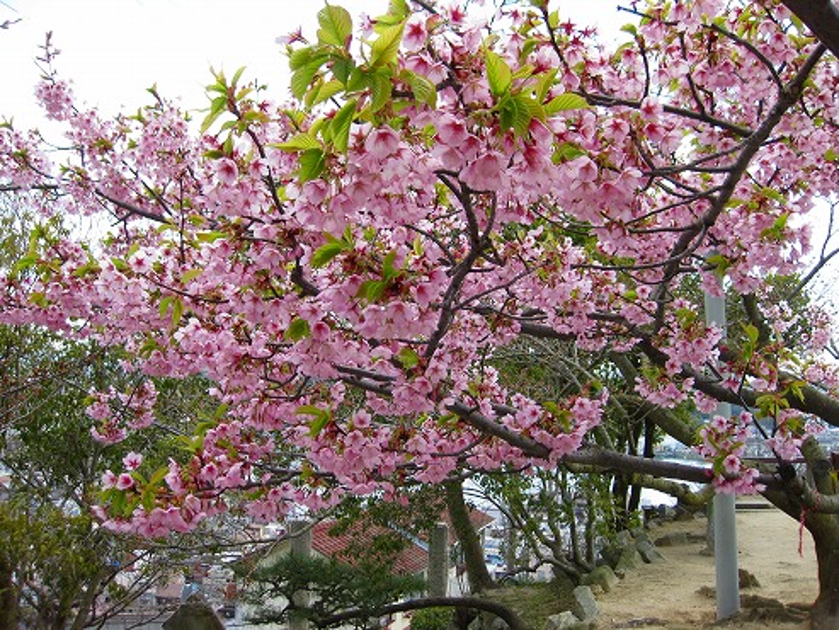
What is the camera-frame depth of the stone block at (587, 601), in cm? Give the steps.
Edges: (583, 585), (588, 622)
Actual size across the line of sight ≈ 27.7 cm
Size in pixels = √((588 − 583)² + (622 − 585)²) = 37 px
Focal length ≈ 720 px
Depth = focal length × actual size ÷ size in pixels = 720 × 27.7 ÷ 37 = 539.0 cm
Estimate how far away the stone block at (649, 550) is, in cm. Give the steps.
Edges: (637, 540), (655, 563)
Actual size across the line of sight ≈ 30.6 cm
Size in pixels = √((655 − 637)² + (563 − 540)²) = 29 px
Depth = focal length × actual size ÷ size in pixels = 720 × 30.6 ÷ 29 = 759.7 cm
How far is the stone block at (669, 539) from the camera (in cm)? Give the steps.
Edges: (654, 541), (688, 536)
Actual size across the line of sight ≈ 42.3 cm
Size in pixels = √((688 − 654)² + (541 − 536)²) = 34 px
Depth = focal length × actual size ÷ size in pixels = 720 × 42.3 ÷ 34 = 895.8 cm
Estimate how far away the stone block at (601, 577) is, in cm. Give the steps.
Edges: (592, 569), (612, 588)
Actual size across the line of sight ≈ 24.9 cm
Size in pixels = √((612 − 592)² + (588 − 569)²) = 28 px
Depth = focal length × actual size ÷ size in pixels = 720 × 24.9 ÷ 28 = 640.3 cm
